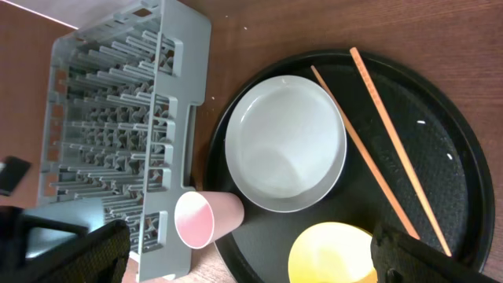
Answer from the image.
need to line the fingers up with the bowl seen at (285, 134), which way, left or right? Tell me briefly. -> Confirmed: right.
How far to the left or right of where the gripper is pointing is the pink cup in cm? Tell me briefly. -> Should be 5.5 cm to the left.
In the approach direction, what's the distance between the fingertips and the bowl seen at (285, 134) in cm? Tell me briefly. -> That'd be 26.5 cm.
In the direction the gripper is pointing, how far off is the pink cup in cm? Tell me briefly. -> 19.8 cm forward.
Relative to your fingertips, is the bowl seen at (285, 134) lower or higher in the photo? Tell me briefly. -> The bowl seen at (285, 134) is higher in the photo.
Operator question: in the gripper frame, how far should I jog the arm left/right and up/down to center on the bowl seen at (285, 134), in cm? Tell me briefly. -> Move 5.0 cm to the right and 7.2 cm down.
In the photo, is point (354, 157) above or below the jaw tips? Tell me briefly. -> Point (354, 157) appears above the jaw tips in the photo.
